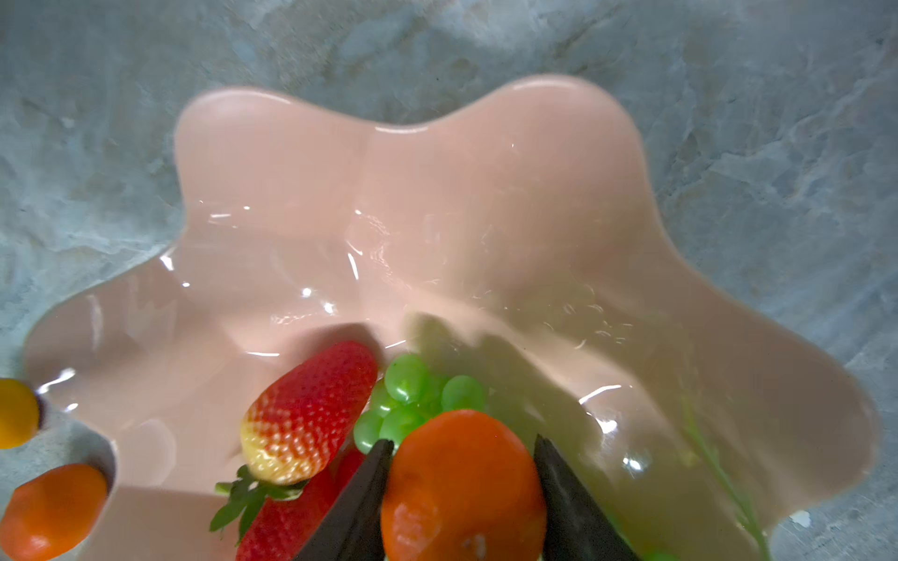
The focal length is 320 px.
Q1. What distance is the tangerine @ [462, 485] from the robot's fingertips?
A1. 0.027 meters

